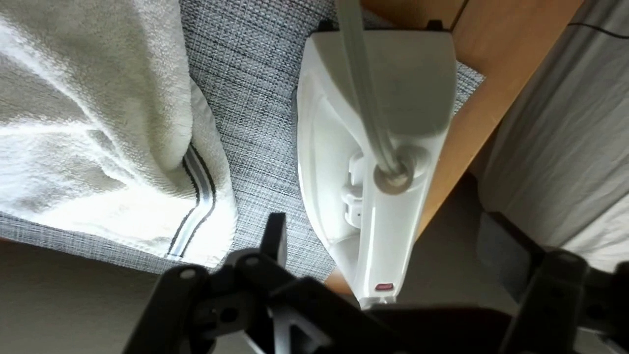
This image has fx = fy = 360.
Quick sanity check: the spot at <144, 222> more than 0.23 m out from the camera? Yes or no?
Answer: yes
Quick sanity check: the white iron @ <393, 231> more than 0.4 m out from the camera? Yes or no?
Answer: no
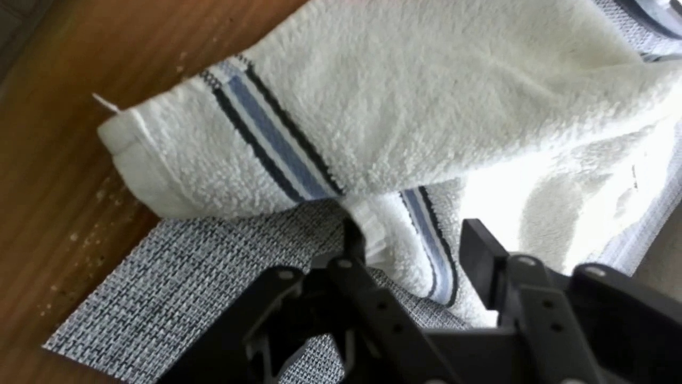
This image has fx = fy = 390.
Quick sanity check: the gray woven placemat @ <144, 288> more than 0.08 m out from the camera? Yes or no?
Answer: yes
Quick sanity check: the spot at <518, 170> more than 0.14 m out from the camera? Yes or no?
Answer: yes
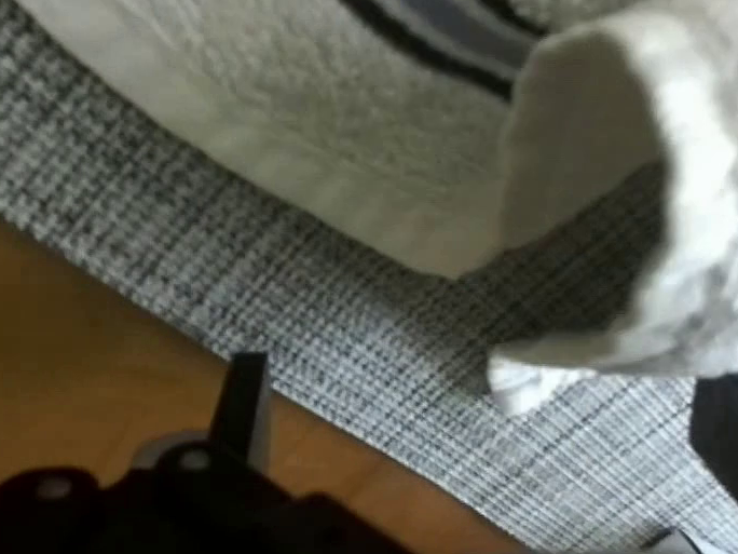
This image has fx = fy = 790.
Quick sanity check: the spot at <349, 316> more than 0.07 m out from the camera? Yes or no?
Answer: yes
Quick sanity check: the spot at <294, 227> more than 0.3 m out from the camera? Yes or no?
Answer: no
